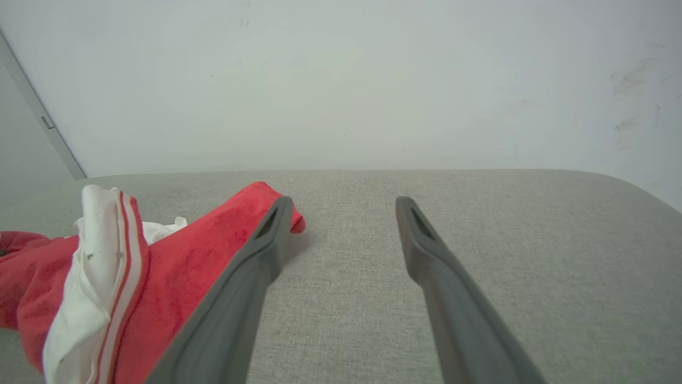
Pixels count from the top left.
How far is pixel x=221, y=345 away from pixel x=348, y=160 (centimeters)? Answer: 57.3 cm
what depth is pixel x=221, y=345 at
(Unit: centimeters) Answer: 5.9 cm
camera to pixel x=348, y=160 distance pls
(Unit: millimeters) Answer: 620 mm
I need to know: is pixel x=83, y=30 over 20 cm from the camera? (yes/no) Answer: yes
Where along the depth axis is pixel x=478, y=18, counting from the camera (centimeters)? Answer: 44.8 cm
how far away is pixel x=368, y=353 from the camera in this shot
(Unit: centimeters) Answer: 18.1 cm
